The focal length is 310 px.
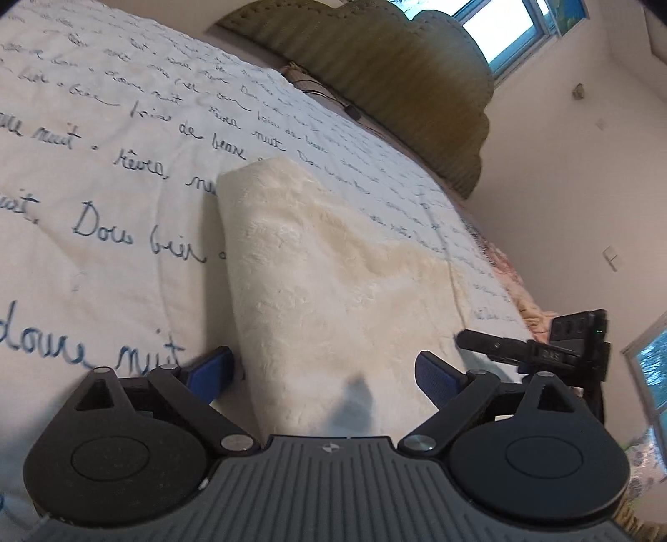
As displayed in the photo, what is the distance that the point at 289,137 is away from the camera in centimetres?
37.3

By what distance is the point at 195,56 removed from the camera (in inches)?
14.12

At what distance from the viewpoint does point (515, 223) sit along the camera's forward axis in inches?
83.13

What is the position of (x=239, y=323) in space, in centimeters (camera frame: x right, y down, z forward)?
(-4.1, 1.9, 14.0)

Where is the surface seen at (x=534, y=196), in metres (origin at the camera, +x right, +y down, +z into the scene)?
(1.600, -0.671, 2.005)

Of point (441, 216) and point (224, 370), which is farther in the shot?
point (441, 216)

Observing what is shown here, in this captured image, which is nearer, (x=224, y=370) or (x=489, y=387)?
(x=489, y=387)

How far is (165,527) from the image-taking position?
0.119ft

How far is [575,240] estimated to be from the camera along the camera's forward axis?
1727 millimetres

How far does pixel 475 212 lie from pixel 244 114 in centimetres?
250.1

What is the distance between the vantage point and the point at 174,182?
176 millimetres

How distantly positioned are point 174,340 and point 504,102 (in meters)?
2.46

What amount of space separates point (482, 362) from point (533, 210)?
7.459 feet

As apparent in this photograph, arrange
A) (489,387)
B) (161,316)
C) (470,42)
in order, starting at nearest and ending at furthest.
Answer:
1. (489,387)
2. (161,316)
3. (470,42)

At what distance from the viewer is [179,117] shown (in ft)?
0.75

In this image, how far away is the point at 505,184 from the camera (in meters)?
2.21

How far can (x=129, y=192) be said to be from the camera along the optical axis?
0.15 m

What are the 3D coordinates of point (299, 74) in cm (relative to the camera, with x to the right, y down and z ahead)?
(-12.4, -87.7, 111.1)

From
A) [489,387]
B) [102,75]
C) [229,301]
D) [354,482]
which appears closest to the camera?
[354,482]

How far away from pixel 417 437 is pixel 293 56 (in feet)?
4.94

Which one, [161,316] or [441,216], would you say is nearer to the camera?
[161,316]

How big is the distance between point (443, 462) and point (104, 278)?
0.14 m

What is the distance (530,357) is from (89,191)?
1.252ft
